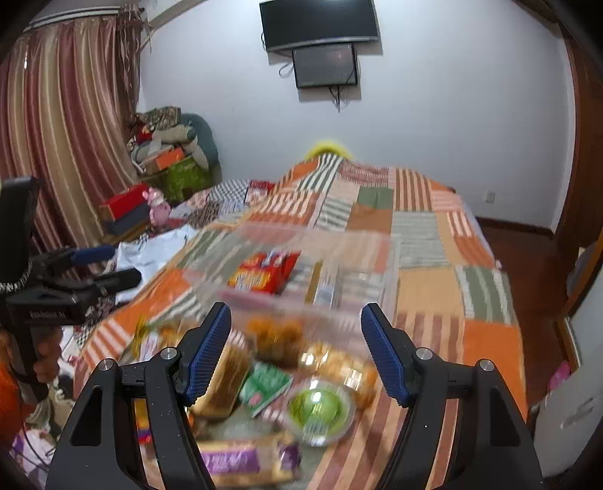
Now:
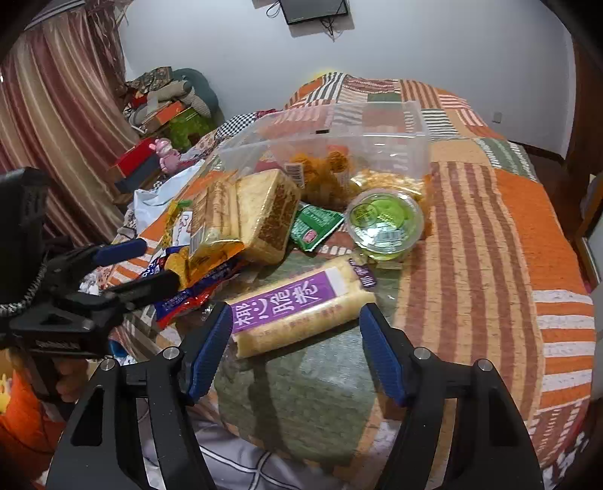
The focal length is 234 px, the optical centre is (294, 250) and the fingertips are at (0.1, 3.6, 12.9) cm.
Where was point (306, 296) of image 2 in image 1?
[238, 464]
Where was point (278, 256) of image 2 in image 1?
[225, 413]
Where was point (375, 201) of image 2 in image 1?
[313, 396]
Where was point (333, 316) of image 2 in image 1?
[257, 481]
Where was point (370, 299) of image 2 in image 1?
[286, 478]
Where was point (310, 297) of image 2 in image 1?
[241, 465]
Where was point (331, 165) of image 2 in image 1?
[285, 337]
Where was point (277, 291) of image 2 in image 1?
[217, 454]
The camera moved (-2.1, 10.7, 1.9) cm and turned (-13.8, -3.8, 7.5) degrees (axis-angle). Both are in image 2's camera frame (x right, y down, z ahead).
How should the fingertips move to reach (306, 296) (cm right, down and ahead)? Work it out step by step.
Same point in image 1: (238, 464)
Lens distortion: too large to triangulate
Estimated depth ≈ 13.7 cm
Right of the camera = (x − centre x) × depth / focal length = (306 − 294) × 13.7 / 234 = 0.7 cm
Down from the camera = (y − centre y) × depth / focal length = (296 − 250) × 13.7 / 234 = 2.7 cm
From the fingertips = (right, down, depth) − fingertips = (0.7, 2.7, 13.7) − (0.1, 3.6, 12.9) = (0.6, -0.9, 0.8) cm
Between the fingers? maybe
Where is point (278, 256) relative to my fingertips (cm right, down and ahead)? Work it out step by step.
Same point in image 1: (225, 413)
Lens distortion: too large to triangulate
Estimated depth ≈ 18.6 cm
Right of the camera = (x − centre x) × depth / focal length = (278 − 294) × 18.6 / 234 = -1.3 cm
Down from the camera = (y − centre y) × depth / focal length = (256 − 250) × 18.6 / 234 = 0.5 cm
From the fingertips = (right, down, depth) − fingertips = (-1.3, 0.5, 18.6) − (0.1, 3.6, 12.9) = (-1.4, -3.1, 5.7) cm
Between the fingers? no
